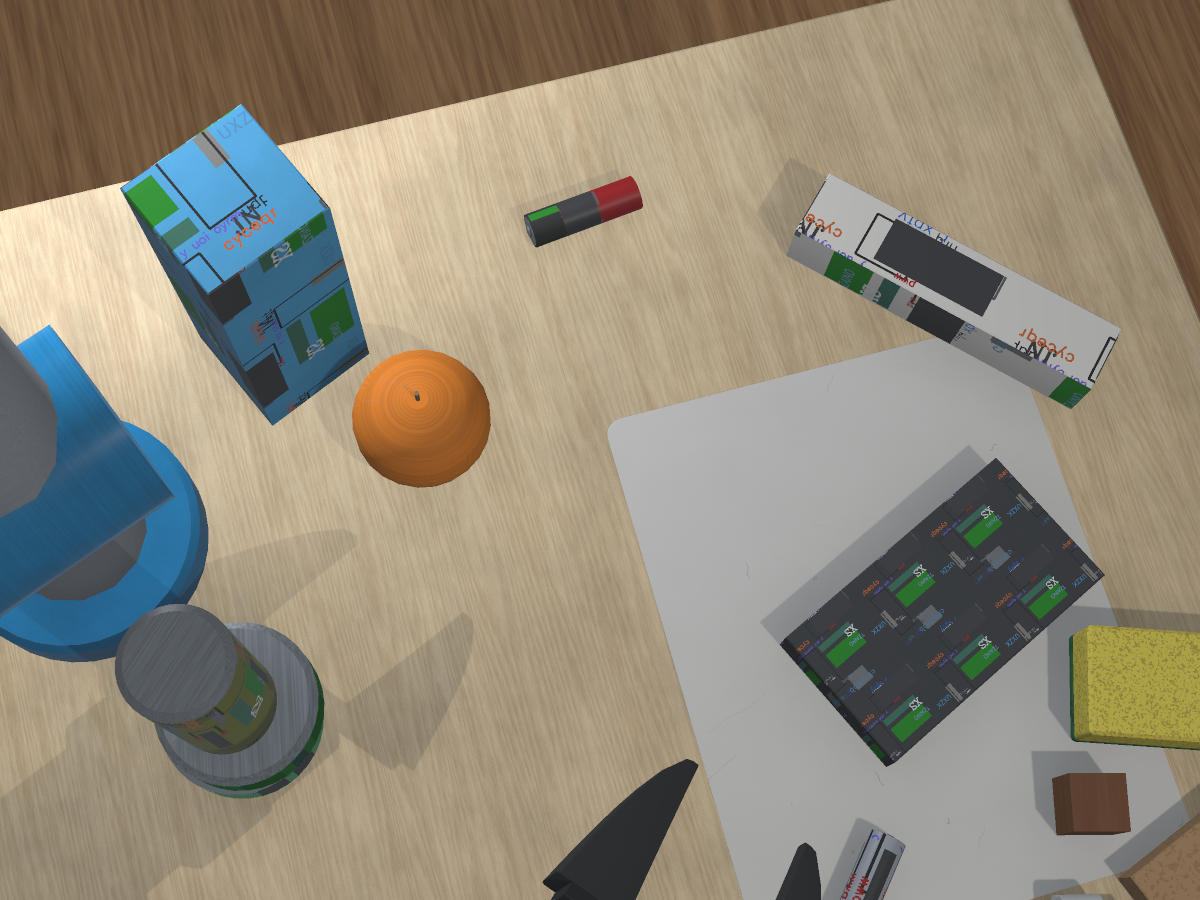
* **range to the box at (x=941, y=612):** 93.6cm
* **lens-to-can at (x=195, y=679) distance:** 73.1cm
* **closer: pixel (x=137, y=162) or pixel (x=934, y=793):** pixel (x=934, y=793)
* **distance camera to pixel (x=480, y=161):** 103.1cm
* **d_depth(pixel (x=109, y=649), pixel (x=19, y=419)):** 17.7cm
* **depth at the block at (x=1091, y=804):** 90.3cm
